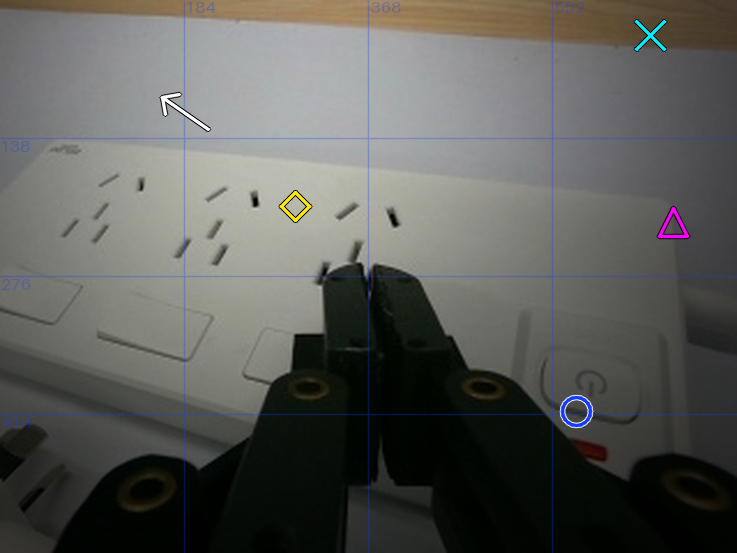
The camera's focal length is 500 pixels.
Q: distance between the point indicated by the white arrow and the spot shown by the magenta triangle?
226 millimeters
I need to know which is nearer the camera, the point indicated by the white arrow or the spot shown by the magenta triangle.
the spot shown by the magenta triangle
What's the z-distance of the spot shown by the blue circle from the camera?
101 millimeters
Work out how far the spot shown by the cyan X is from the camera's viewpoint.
268 millimeters
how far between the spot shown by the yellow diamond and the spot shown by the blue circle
91 millimeters
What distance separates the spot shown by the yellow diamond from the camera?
148 millimeters
